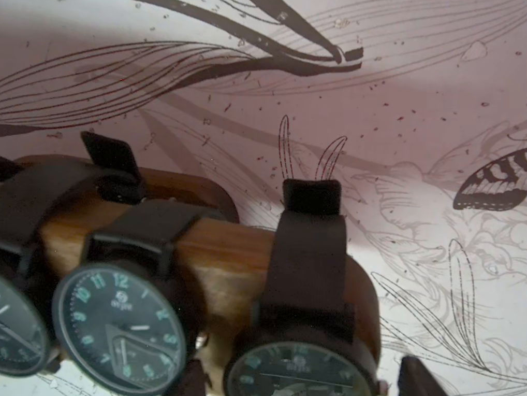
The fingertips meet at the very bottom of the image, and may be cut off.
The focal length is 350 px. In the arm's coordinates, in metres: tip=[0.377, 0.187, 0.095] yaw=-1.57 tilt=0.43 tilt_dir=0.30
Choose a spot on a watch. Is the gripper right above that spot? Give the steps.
Watch: pixel (299, 394)
Spot straight below the gripper: (304, 380)
Offset right in the picture: about 0.000 m
Offset up in the picture: about -0.001 m
Picture right, in the arm's axes = (cos(yaw), sin(yaw)) = (cos(-1.57), sin(-1.57)) = (0.001, -1.000)
Picture up, in the arm's axes = (-sin(yaw), cos(yaw)) = (1.000, 0.001)
Move = offset right * picture right + offset up * picture up = 0.000 * (0.001, -1.000) + (-0.001) * (1.000, 0.001) = (-0.001, 0.000) m
Goal = tip + move = (0.377, 0.187) + (-0.001, 0.000) = (0.376, 0.187) m
Distance to move = sqrt((-0.001)^2 + 0.000^2) = 0.001 m
Lined up (within 0.02 m)? 0.001 < 0.02, so yes
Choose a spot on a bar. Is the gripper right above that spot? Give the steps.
Bar: pixel (221, 252)
Spot straight below the gripper: (304, 380)
Offset right in the picture: about -0.022 m
Offset up in the picture: about 0.033 m
Picture right, in the arm's axes = (cos(yaw), sin(yaw)) = (cos(-1.57), sin(-1.57)) = (0.001, -1.000)
Picture up, in the arm's axes = (-sin(yaw), cos(yaw)) = (1.000, 0.001)
Move = offset right * picture right + offset up * picture up = -0.022 * (0.001, -1.000) + 0.033 * (1.000, 0.001) = (0.033, 0.022) m
Goal = tip + move = (0.377, 0.187) + (0.033, 0.022) = (0.410, 0.209) m
Distance to move = sqrt(0.033^2 + 0.022^2) = 0.040 m
Lined up (within 0.02 m)? 0.040 >= 0.02, so no
